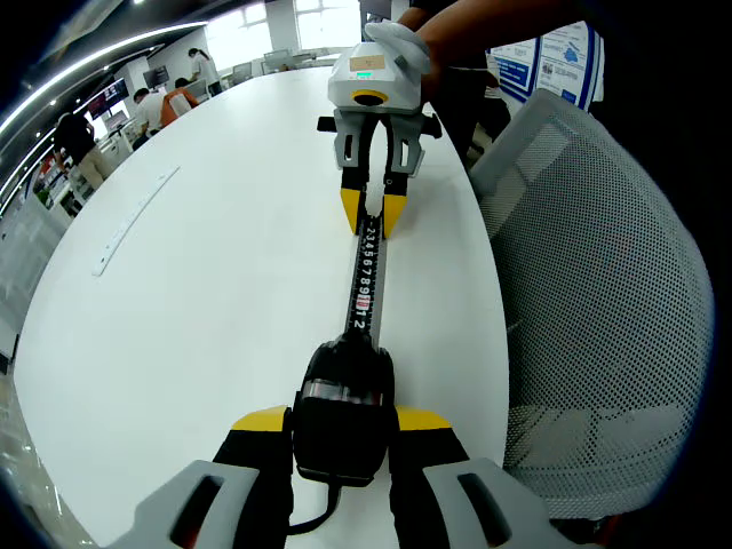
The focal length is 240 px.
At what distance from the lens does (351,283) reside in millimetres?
224

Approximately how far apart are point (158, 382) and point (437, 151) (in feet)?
1.65

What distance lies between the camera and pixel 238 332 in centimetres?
20.6

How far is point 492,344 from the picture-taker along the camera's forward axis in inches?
7.23

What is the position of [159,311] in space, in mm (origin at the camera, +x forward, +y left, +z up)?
(224, 233, -26)

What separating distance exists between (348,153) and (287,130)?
314 mm

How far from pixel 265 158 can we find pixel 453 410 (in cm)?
45.0

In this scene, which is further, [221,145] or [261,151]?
[221,145]

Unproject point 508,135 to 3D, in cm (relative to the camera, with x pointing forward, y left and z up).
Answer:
(23.8, -22.0, 21.9)

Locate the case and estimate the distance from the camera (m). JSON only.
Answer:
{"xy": [344, 395], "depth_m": 0.093}

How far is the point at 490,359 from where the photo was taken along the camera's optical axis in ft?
0.58

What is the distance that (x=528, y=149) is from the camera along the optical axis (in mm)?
220

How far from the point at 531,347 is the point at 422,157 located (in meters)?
0.21

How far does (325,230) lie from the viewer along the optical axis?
10.22 inches

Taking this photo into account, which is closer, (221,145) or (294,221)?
(294,221)

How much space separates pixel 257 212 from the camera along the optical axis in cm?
28.8

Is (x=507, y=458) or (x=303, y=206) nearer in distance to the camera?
(x=507, y=458)

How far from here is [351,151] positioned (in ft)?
0.72
